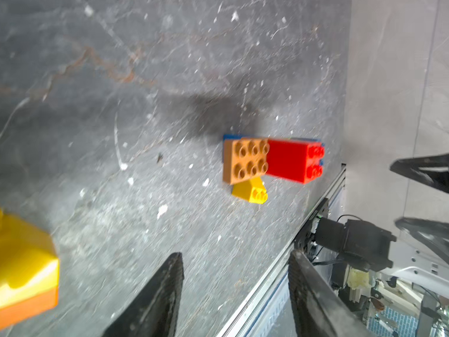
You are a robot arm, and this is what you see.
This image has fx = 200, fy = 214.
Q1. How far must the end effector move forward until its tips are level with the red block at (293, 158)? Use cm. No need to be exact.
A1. around 8 centimeters

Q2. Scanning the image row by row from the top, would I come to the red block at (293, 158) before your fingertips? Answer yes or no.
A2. yes

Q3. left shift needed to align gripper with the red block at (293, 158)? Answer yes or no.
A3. no

